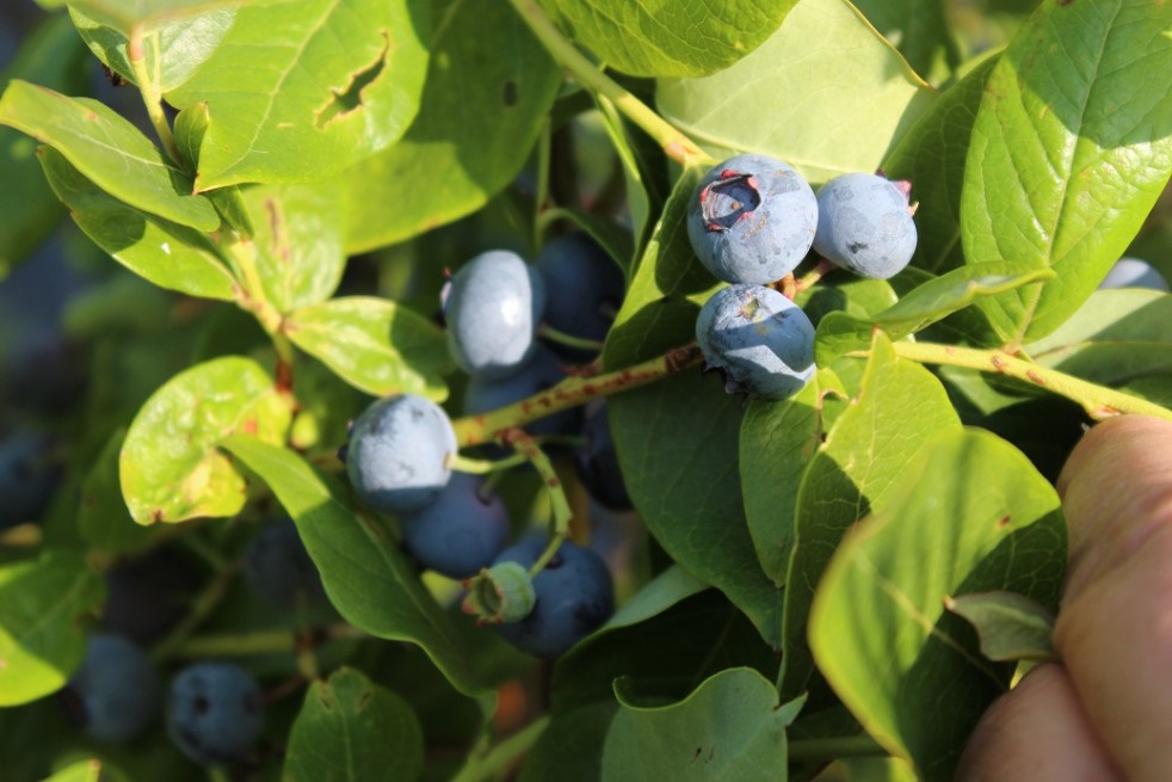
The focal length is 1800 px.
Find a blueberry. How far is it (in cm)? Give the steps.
Position in the image: (752, 220)
Opposite edges: (701, 262), (801, 177)
Apparent span = sqrt((801 - 701)^2 + (262 - 177)^2) = 131 px
Actual span: about 1.5 cm
Distance from the camera = focal length * actual span / apparent span = 1800 * 1.5 / 131 = 20.6 cm
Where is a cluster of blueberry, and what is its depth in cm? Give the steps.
Position in the image: (500, 377)
Opposite edges: (497, 628), (518, 256)
Apparent span = sqrt((518 - 497)^2 + (628 - 256)^2) = 373 px
Actual span: about 4.8 cm
Distance from the camera = focal length * actual span / apparent span = 1800 * 4.8 / 373 = 23.2 cm
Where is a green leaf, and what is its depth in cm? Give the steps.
Position in the image: (857, 479)
Opposite edges: (782, 690), (911, 364)
Apparent span = sqrt((911 - 782)^2 + (690 - 364)^2) = 351 px
Actual span: about 3.7 cm
Distance from the camera = focal length * actual span / apparent span = 1800 * 3.7 / 351 = 19.0 cm
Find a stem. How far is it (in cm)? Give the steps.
Position in the image: (572, 395)
Opposite edges: (457, 433), (698, 352)
Apparent span = sqrt((698 - 457)^2 + (433 - 352)^2) = 254 px
Actual span: about 3.1 cm
Distance from the camera = focal length * actual span / apparent span = 1800 * 3.1 / 254 = 22.0 cm
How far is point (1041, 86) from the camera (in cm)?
20.5
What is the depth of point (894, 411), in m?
0.190
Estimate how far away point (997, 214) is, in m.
0.208
